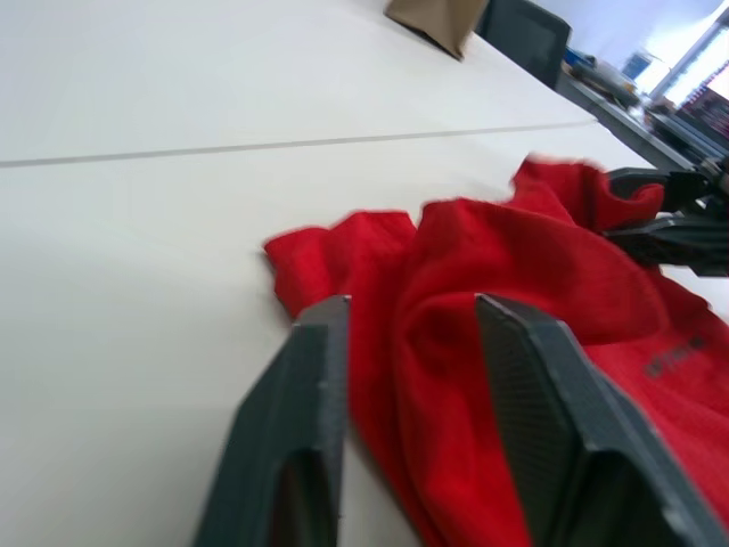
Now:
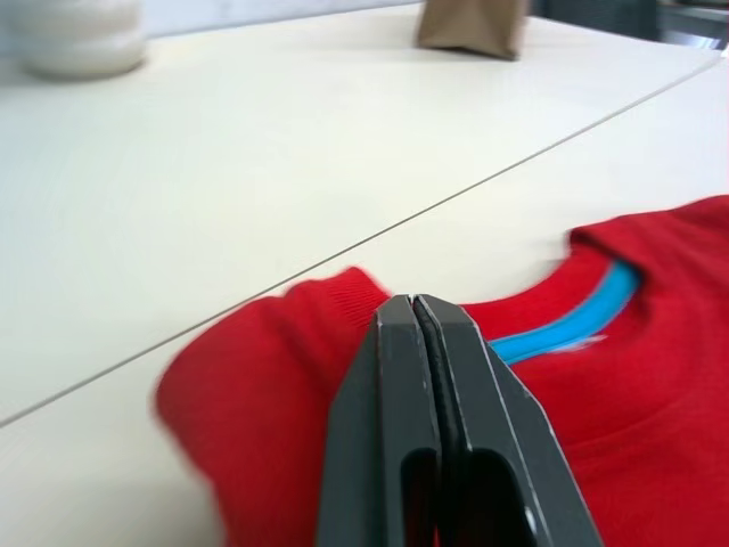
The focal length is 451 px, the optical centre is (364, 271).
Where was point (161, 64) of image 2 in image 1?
out of view
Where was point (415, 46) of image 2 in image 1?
[384, 14]
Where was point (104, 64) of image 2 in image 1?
out of view
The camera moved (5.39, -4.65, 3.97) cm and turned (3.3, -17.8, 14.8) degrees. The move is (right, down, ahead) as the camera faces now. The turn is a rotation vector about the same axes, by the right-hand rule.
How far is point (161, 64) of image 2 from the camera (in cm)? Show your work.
Same point in image 1: out of view, so can't triangulate
Depth by eye ≈ 38.4 cm
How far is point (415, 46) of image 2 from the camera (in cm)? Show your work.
Same point in image 1: (384, 14)
Lens distortion: small
Without the rotation = (384, 14) rotated by (-3.3, 17.8, -14.8) degrees = (460, 23)
Shift in x = 460 - 415 = 45 px
Pixels from centre = 460 - 364 = 96 px
Depth = (focal length · move right - pixels from centre · move ahead) / shift = (451 · 5.39 - 96 · 3.97) / 45 = (2430.89 - 381.12) / 45 = 2049.77 / 45 = 45.6 cm
